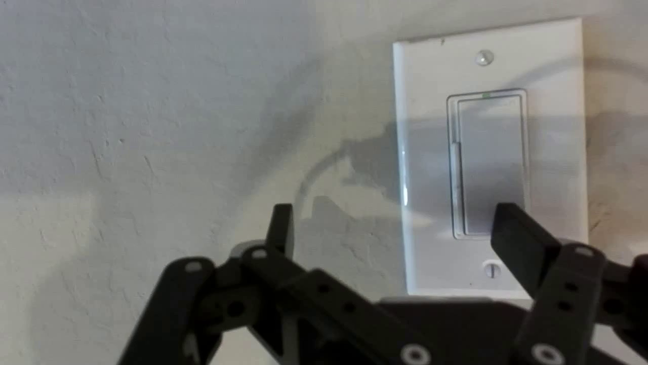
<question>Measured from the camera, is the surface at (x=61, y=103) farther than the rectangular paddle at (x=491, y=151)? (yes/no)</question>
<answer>Yes.</answer>
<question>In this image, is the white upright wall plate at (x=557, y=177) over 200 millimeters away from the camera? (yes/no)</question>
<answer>No.</answer>
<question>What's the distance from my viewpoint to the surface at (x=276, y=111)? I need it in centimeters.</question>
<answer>20.0 centimeters from the camera.</answer>
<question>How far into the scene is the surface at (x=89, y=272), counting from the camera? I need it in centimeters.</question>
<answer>23.8 centimeters or so.</answer>
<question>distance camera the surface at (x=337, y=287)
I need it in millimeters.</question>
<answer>The surface at (x=337, y=287) sits about 92 millimeters away.</answer>
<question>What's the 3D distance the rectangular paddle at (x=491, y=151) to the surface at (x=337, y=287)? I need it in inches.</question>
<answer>Estimated: 4.4 inches.</answer>
